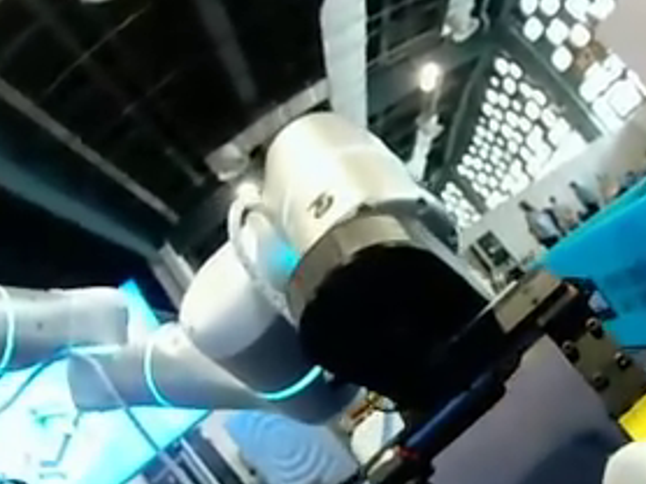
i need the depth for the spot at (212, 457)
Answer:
Around 380.0 cm.
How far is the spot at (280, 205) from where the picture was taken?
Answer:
Around 34.5 cm.
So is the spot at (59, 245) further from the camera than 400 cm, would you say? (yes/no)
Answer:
Yes.
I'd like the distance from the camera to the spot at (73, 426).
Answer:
Around 161.9 cm.
